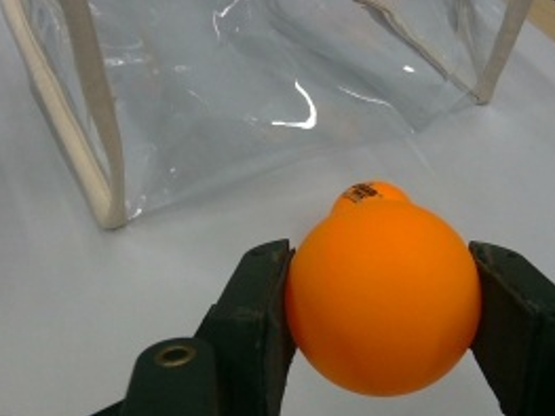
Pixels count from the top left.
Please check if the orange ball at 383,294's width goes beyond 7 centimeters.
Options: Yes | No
No
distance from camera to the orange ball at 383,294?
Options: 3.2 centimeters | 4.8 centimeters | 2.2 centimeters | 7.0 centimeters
7.0 centimeters
